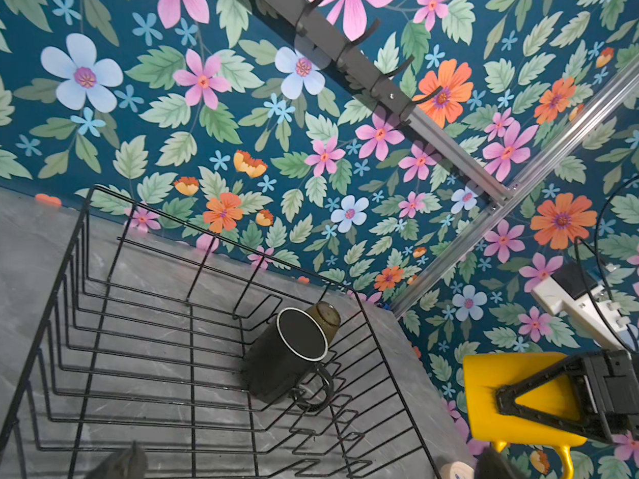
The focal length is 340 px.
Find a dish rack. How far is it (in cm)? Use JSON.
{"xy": [156, 313], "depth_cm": 48.5}
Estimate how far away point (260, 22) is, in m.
0.471
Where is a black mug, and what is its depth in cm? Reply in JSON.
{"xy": [288, 351], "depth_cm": 41.5}
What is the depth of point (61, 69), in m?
0.435
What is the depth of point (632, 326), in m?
0.631
